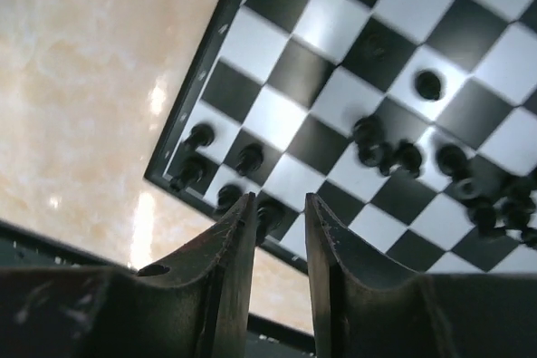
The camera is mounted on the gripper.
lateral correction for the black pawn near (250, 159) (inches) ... left by 0.8
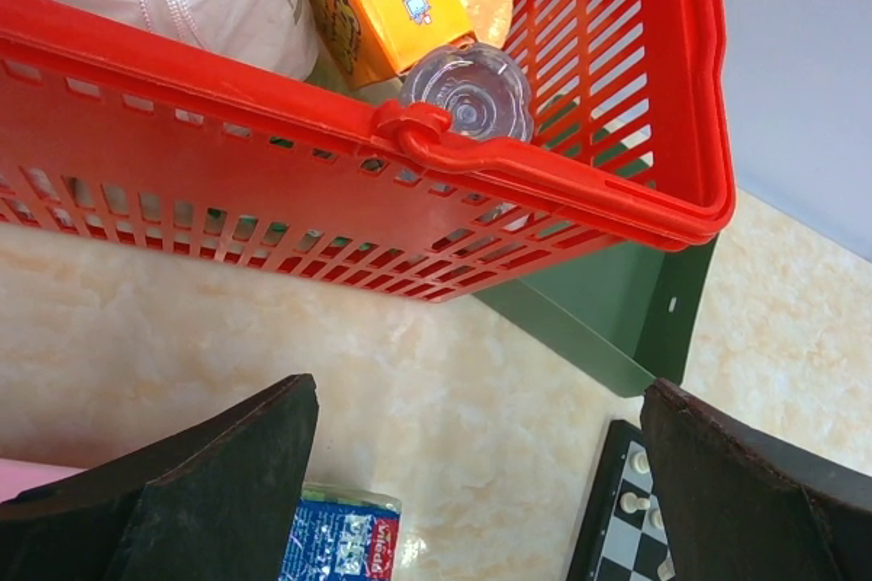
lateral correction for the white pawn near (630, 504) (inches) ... right by 4.9
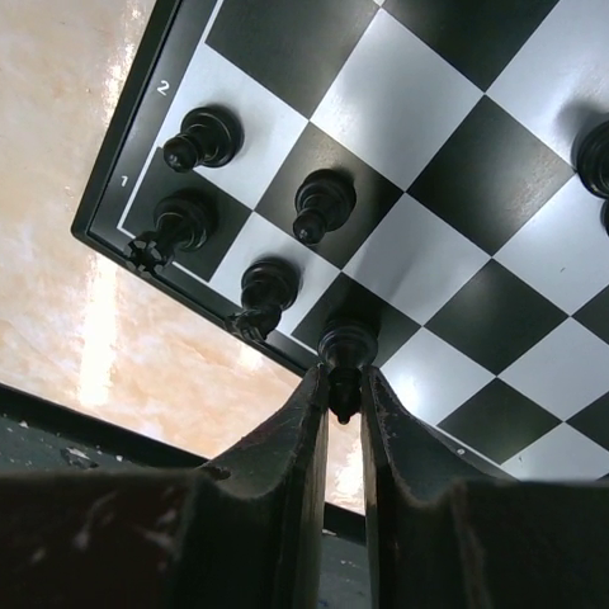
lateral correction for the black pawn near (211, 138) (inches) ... left by 1.3
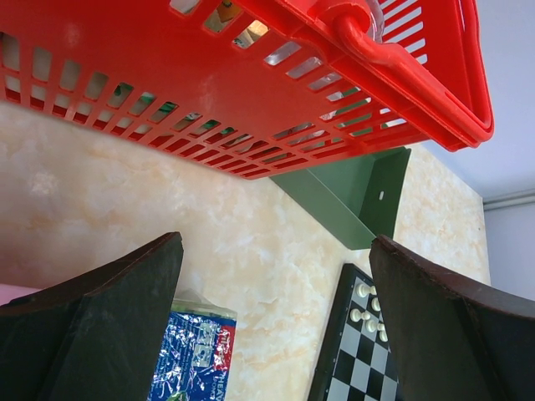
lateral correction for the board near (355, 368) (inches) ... right by 4.1
